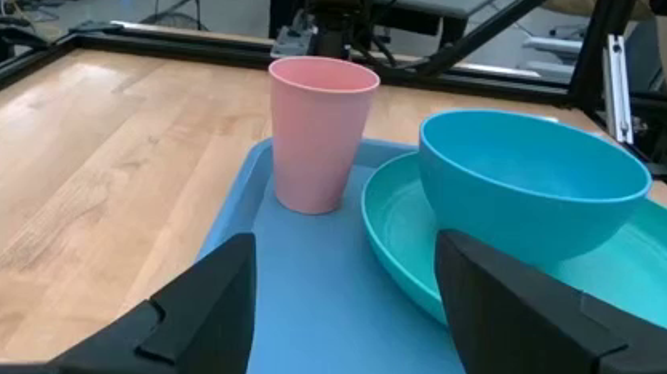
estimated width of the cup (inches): 3
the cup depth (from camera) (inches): 15
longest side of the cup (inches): 5
